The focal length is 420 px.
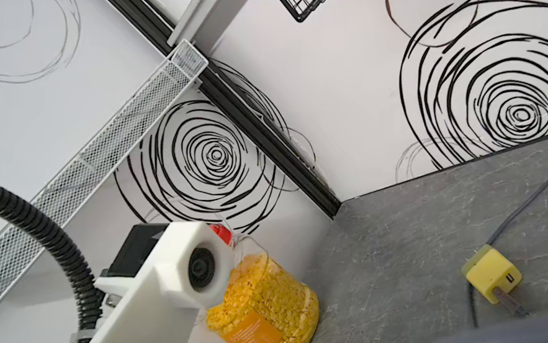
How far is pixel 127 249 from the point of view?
0.678ft

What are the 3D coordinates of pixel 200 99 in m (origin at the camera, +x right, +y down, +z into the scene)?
(-0.131, -0.123, 0.821)

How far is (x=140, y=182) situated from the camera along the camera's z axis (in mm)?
730

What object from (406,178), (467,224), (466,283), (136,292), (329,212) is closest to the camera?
(136,292)

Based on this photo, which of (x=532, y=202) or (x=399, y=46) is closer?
(x=532, y=202)

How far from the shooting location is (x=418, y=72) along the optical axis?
1.940 feet

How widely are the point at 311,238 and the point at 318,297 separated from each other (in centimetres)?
22.1

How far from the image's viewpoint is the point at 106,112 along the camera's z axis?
0.732 metres

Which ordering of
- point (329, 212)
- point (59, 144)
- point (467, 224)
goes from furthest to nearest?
point (329, 212) > point (59, 144) > point (467, 224)

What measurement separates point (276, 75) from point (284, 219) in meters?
0.262

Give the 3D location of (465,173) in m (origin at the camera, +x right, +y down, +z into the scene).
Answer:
(0.279, 0.002, 0.574)

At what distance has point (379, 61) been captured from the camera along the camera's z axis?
621mm

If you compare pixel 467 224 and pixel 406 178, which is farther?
pixel 406 178

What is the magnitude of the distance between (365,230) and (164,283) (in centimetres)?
54.5

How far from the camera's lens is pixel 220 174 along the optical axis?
0.803 m

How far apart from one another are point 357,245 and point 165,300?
0.529 metres

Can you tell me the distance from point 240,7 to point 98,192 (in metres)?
0.354

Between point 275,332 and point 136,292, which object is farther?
point 275,332

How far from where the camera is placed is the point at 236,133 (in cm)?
84.1

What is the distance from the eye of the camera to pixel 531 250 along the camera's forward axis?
1.294 feet

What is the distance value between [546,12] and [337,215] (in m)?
0.483

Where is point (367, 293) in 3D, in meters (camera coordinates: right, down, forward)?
(0.133, 0.162, 0.569)

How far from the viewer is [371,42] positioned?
0.606m
